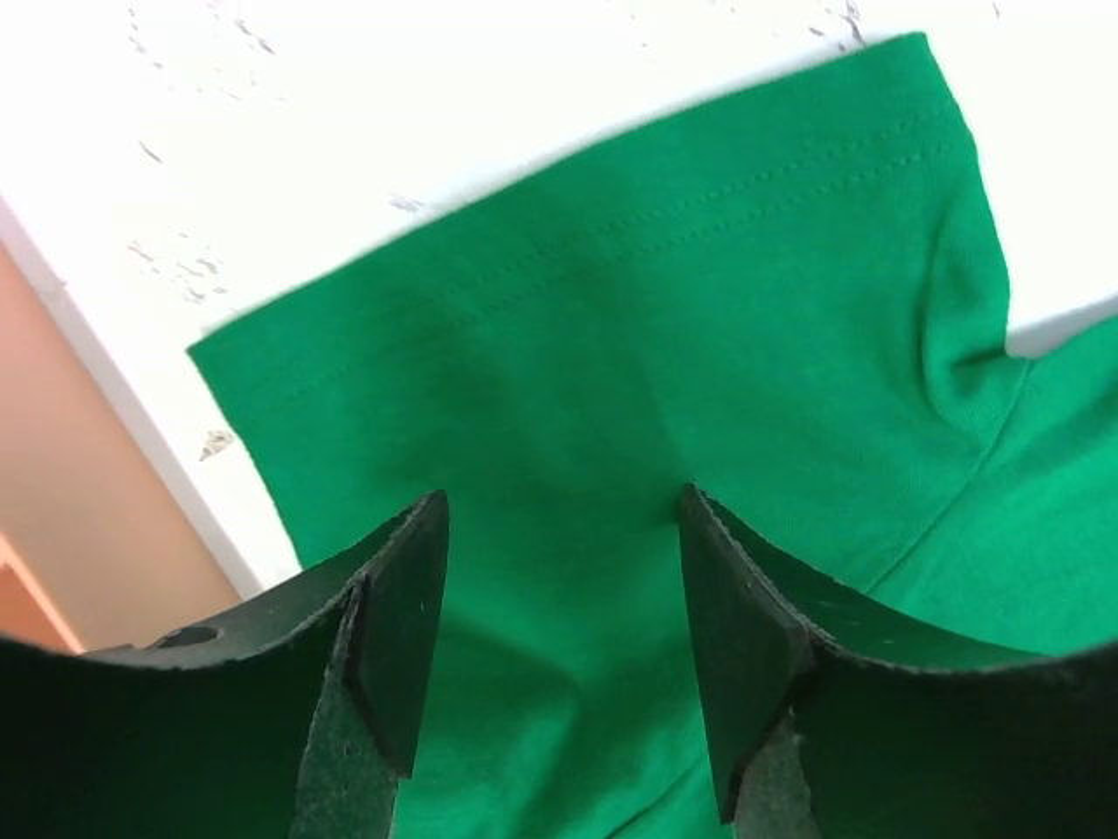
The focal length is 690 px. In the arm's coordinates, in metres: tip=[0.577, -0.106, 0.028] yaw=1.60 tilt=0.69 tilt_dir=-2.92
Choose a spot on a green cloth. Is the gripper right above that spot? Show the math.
Green cloth: at (746, 301)
Where the gripper would land: (566, 498)
Gap right in the picture ≈ 0.037 m
Gap up in the picture ≈ 0.044 m
Picture right, in the arm's axes = (cos(yaw), sin(yaw)) = (cos(1.60), sin(1.60)) = (-0.029, 1.000)
Picture up, in the arm's axes = (-sin(yaw), cos(yaw)) = (-1.000, -0.029)
Move = gap right × picture right + gap up × picture up = 0.037 × (-0.029, 1.000) + 0.044 × (-1.000, -0.029) = (-0.045, 0.036) m
Target = tip + move = (0.577, -0.106) + (-0.045, 0.036) = (0.532, -0.070) m
Distance to move = √((-0.045)² + 0.036²) = 0.058 m
Lined up (within 0.02 m)? 0.058 ≥ 0.02, so no
